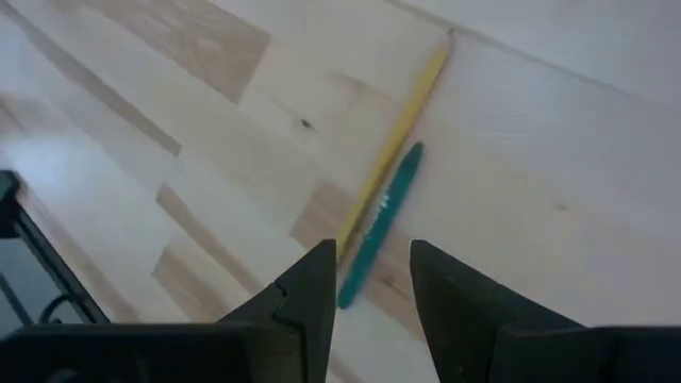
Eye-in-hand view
From this vantage point, how far off is point (25, 130)? Measure in centimeters.
31.0cm
From this vantage point, how far off is point (268, 193)? Measure in centimeters.
20.1cm
From this vantage point, how far off is point (575, 168)? Measure in centimeters.
14.0cm
